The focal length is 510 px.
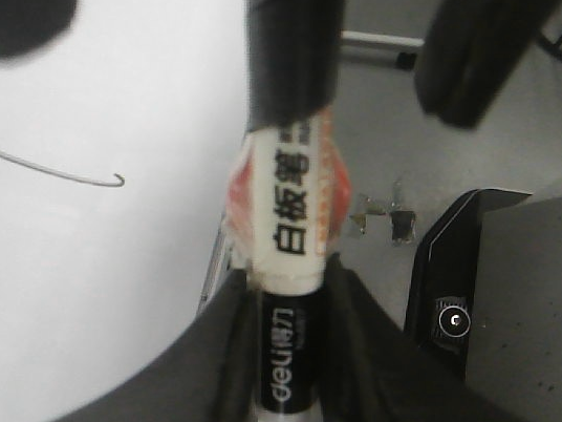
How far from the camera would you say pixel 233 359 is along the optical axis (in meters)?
0.083

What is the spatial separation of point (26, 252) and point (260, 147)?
26.2 centimetres

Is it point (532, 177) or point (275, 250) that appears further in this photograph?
point (532, 177)

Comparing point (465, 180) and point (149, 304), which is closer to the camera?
point (149, 304)

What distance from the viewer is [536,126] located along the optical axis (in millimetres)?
1114

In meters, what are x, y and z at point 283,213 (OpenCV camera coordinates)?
(0.001, 0.001, 0.107)

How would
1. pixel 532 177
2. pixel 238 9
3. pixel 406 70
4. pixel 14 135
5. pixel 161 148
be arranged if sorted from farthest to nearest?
pixel 406 70, pixel 532 177, pixel 238 9, pixel 161 148, pixel 14 135

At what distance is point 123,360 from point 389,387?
326 millimetres

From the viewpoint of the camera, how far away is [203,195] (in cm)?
41.4

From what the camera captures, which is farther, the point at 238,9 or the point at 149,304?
the point at 238,9

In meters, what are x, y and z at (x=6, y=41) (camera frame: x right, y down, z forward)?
(-0.044, -0.028, 0.084)

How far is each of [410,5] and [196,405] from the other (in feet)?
4.355

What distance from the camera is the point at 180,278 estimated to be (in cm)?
40.1

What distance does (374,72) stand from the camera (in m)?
1.205

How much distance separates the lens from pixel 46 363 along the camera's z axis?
1.071 ft

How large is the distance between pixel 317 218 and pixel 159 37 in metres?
0.312

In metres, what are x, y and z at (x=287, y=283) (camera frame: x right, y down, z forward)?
(0.001, 0.016, 0.111)

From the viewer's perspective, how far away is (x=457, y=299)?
87.6 cm

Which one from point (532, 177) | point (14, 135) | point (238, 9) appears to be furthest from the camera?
point (532, 177)

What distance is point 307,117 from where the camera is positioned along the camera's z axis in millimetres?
98

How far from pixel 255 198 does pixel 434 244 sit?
930 millimetres

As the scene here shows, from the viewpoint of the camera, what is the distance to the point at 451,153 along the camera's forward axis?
112.3cm

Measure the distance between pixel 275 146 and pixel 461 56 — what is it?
0.124 ft
